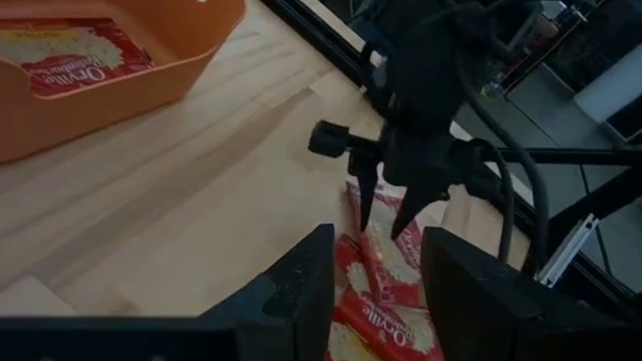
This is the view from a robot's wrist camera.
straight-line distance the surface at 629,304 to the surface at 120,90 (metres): 0.868
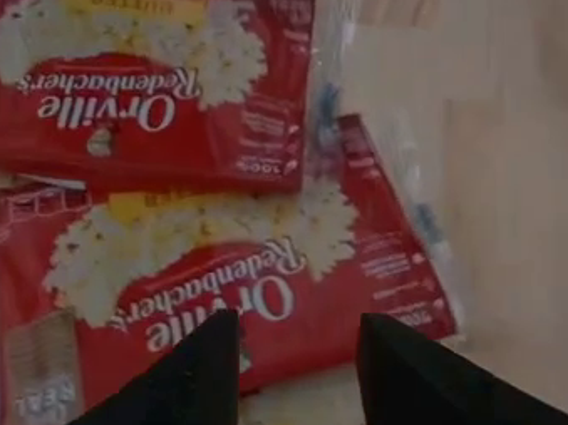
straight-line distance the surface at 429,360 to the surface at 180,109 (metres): 0.166
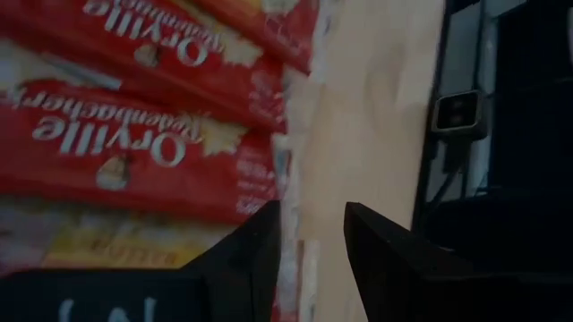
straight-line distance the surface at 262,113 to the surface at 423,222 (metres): 0.231
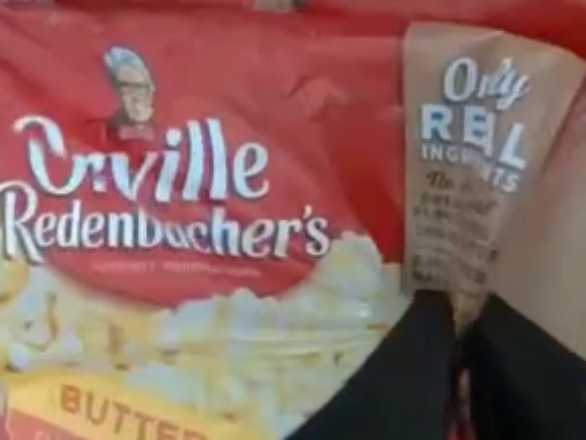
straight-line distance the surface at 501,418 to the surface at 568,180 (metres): 0.044
